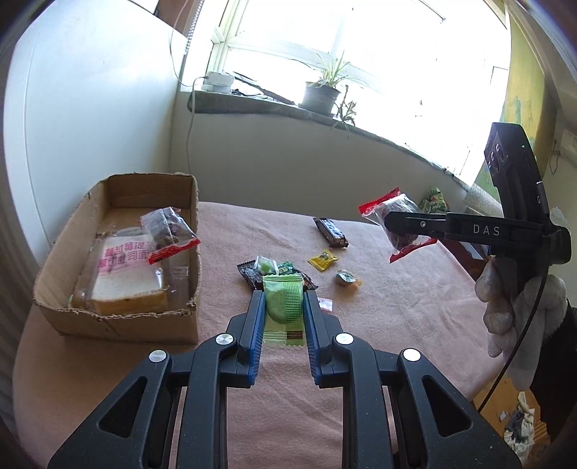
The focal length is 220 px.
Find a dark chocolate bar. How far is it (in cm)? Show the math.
Position in the image: (330, 233)
Opposite edges: (321, 218), (342, 248)
Apparent size = sqrt((342 - 321)**2 + (248 - 218)**2) = 37 px
Real size ~ 6.9 cm
Distance = focal length * real size / apparent size = 220 * 6.9 / 37 = 41.0 cm
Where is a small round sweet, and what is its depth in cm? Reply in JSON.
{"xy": [346, 279], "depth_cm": 29.3}
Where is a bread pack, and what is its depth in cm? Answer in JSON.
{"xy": [126, 278], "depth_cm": 17.2}
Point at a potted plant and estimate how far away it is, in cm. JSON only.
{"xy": [321, 94], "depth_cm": 67.6}
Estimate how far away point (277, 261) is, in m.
0.32
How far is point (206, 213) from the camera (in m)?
0.36
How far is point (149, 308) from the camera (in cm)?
17.1
